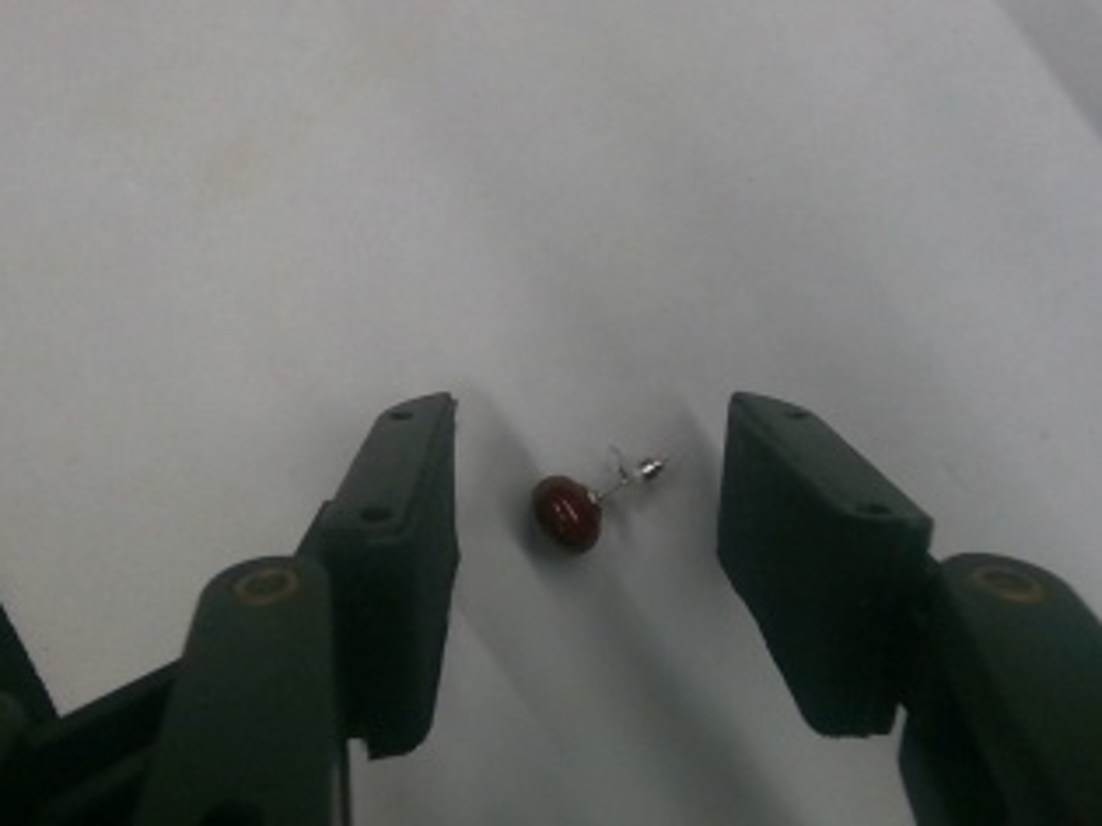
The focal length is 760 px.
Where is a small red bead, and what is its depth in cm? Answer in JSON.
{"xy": [568, 516], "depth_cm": 10.7}
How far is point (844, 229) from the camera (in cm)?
11.5
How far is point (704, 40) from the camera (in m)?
0.119
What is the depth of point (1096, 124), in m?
0.116
